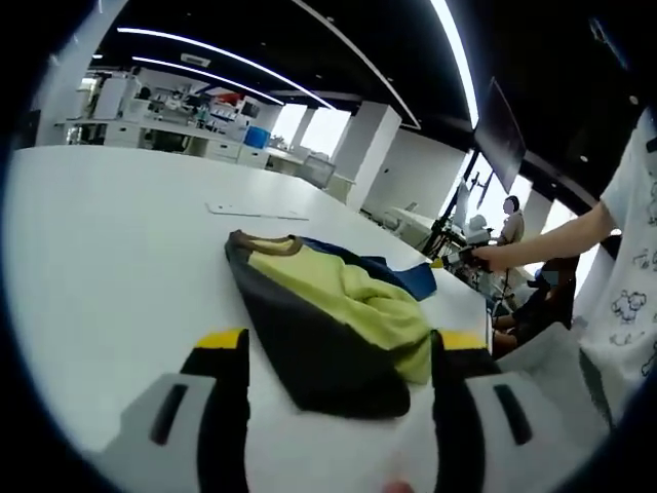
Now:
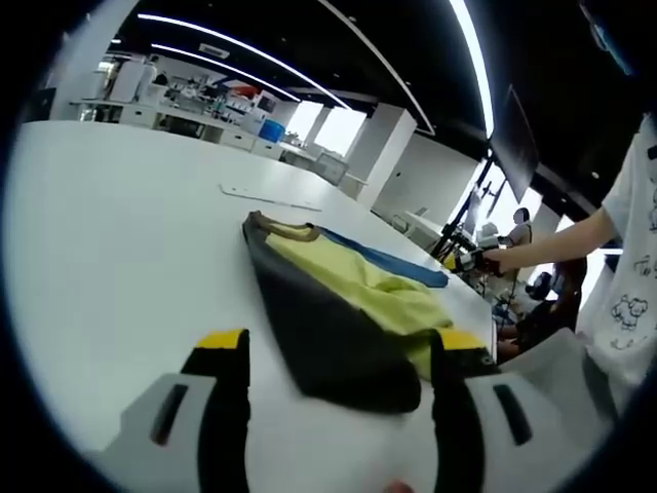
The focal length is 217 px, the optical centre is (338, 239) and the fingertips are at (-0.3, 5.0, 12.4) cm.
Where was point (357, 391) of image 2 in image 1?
[346, 401]
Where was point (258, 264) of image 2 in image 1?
[242, 286]
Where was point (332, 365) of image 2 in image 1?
[320, 377]
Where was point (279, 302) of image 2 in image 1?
[265, 321]
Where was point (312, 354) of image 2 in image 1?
[301, 368]
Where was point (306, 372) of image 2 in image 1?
[297, 384]
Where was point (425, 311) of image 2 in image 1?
[406, 324]
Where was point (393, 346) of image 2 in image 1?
[379, 358]
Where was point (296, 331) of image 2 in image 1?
[283, 346]
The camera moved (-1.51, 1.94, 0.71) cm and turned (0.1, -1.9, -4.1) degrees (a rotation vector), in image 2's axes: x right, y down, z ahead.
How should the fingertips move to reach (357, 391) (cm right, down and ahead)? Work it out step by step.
Same point in image 1: (346, 401)
Lens distortion: too large to triangulate
Estimated depth ≈ 14.8 cm
Right of the camera ≈ 1.6 cm
Down from the camera ≈ 12.7 cm
Offset = (right, down, depth) - fingertips = (1.6, 12.7, 14.8) - (-0.3, 5.0, 12.4) = (1.9, 7.7, 2.4) cm
Between the fingers? no
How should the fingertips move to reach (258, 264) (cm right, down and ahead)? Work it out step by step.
Same point in image 1: (242, 286)
Lens distortion: too large to triangulate
Estimated depth ≈ 22.2 cm
Right of the camera ≈ -8.7 cm
Down from the camera ≈ 2.7 cm
Offset = (right, down, depth) - fingertips = (-8.7, 2.7, 22.2) - (-0.3, 5.0, 12.4) = (-8.4, -2.3, 9.8) cm
Between the fingers? no
